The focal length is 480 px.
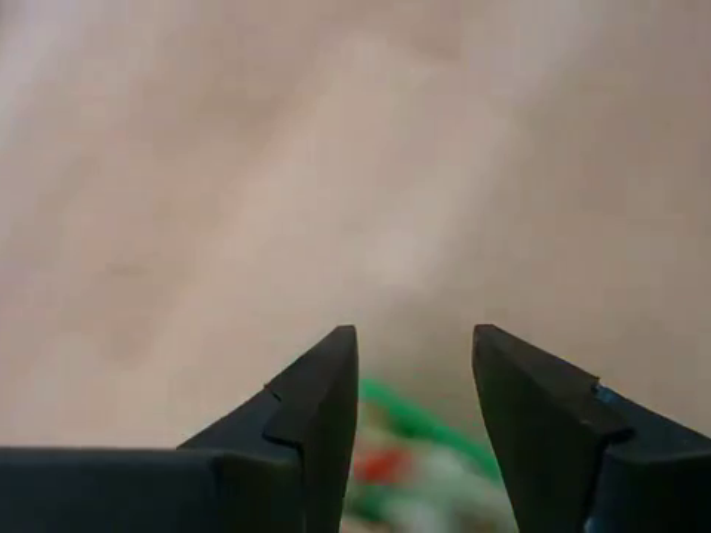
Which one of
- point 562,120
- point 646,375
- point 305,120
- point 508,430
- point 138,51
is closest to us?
point 508,430

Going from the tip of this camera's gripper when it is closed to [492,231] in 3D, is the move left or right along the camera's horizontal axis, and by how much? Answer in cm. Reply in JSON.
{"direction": "right", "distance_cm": 4.6}

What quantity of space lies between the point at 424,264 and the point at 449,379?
50mm

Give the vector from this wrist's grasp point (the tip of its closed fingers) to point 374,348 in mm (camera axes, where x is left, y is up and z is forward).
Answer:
(5, -15, 99)

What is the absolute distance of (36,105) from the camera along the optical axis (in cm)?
25.6

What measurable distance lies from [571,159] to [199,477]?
209 millimetres

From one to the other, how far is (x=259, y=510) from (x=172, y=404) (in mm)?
192

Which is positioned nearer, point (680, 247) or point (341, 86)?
point (680, 247)

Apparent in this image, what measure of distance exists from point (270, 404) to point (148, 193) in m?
0.198

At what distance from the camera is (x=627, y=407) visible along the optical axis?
66 mm

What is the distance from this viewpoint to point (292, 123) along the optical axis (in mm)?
229

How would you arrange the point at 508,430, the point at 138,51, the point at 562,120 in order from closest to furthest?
1. the point at 508,430
2. the point at 562,120
3. the point at 138,51

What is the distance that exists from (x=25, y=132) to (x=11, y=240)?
0.057 meters

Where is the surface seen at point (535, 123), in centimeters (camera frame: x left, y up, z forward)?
(-8.0, 6.3, 21.0)

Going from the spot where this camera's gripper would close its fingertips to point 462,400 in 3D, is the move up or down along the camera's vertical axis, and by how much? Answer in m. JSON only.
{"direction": "down", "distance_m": 0.036}

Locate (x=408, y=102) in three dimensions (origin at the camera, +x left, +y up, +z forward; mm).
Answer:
(-24, 75, 221)

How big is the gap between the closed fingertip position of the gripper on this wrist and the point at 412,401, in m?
0.100

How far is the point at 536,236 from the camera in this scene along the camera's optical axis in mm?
203

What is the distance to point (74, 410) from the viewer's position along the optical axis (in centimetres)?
22.7

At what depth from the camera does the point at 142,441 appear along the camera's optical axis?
0.219 metres

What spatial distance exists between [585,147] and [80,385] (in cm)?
25.5

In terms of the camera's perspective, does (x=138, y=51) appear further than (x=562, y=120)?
Yes

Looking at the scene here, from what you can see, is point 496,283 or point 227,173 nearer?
point 496,283

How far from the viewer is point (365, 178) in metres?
0.219

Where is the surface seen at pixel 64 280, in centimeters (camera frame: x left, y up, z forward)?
(14.2, -0.7, 23.8)

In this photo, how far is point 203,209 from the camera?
231 millimetres

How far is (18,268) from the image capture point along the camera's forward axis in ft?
0.798
